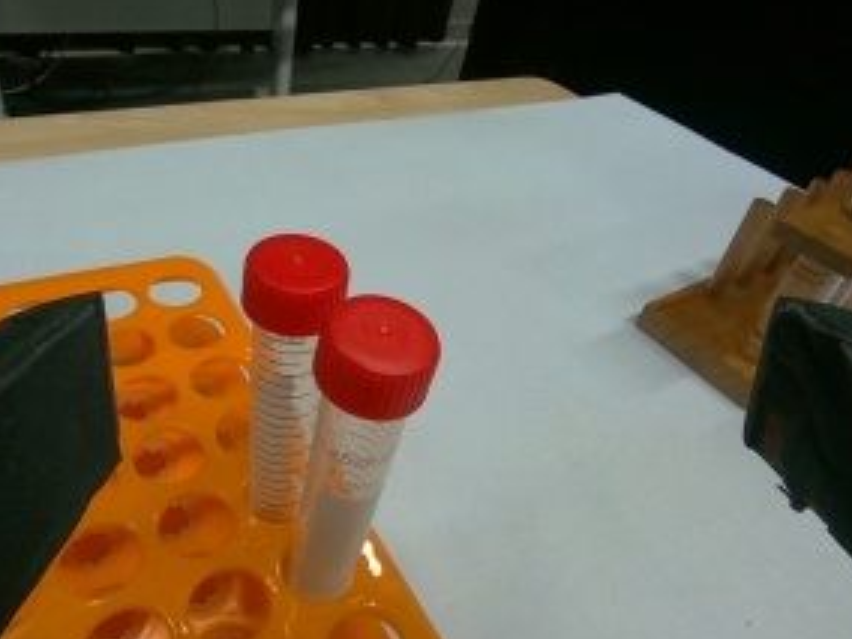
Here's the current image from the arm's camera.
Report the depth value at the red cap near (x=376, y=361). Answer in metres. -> About 0.106 metres.
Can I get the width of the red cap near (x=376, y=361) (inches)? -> About 0.8 inches.
